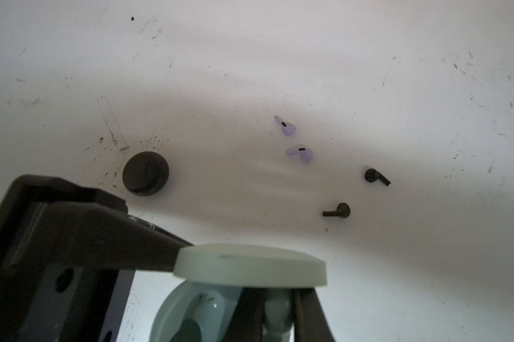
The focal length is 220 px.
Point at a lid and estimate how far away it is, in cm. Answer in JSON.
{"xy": [248, 266], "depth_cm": 6.6}
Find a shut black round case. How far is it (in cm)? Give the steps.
Position in the image: (146, 173)
Edges: (126, 164), (165, 183)
Span in the image = √((165 - 126)² + (183 - 164)²) = 43 px
Physical span ≈ 4.9 cm
Depth = focal length × physical span / span in the image = 220 × 4.9 / 43 = 25.1 cm
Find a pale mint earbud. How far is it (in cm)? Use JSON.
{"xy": [278, 312], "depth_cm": 7.5}
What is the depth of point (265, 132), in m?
0.294
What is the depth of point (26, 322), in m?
0.074
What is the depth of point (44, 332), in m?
0.081
